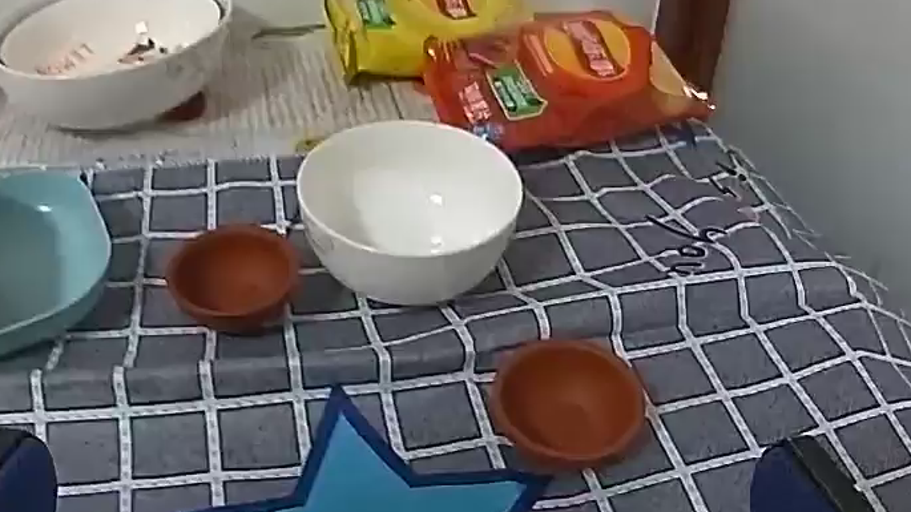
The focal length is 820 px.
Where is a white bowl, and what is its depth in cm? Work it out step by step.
Pixel: (406, 206)
Opposite edges: (302, 212), (518, 212)
Span in the image = 518 - 302 = 216 px
Real span ≈ 11.9 cm
Distance = focal length * real span / span in the image = 820 * 11.9 / 216 = 45.2 cm
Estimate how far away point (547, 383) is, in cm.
39.1
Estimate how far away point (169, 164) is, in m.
0.54
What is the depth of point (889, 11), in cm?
54.5
